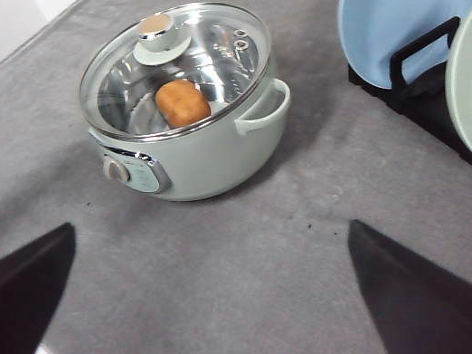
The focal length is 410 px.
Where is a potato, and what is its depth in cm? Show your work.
Location: (183, 105)
Endpoints: (161, 112), (200, 93)
Size in pixels = sqrt((200 - 161)^2 + (112 - 93)^2) = 43 px
True size ≈ 5.6 cm
Distance = focal length * true size / size in pixels = 410 * 5.6 / 43 = 53.4 cm
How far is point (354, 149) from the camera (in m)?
0.507
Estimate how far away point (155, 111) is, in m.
0.564
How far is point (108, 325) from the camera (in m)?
0.443
